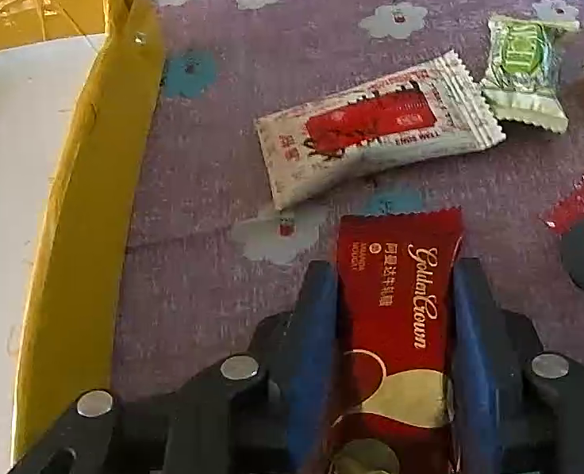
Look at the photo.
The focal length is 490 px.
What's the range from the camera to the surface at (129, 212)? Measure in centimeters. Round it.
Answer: ~15 centimeters.
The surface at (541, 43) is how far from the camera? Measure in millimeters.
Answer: ~136 millimeters.
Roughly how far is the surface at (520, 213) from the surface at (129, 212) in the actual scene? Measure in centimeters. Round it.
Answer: ~12 centimeters.
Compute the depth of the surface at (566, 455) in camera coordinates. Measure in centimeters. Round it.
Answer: ~6 centimeters.
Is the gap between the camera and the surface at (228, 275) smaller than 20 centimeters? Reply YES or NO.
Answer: YES.
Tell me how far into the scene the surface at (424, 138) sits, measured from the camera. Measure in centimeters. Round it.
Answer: ~14 centimeters.
